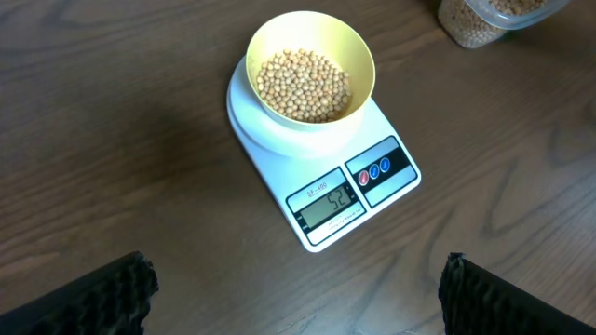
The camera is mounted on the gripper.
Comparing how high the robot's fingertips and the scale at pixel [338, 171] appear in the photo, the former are lower.
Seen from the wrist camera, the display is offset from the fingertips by 34 millimetres to the right.
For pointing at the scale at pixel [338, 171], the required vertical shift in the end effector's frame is down.
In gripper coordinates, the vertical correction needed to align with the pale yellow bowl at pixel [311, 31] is 62 millimetres up.
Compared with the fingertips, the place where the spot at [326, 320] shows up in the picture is lower.
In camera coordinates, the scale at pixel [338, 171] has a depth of 313 millimetres.
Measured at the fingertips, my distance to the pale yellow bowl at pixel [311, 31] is 269 millimetres.
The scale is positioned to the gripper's right.
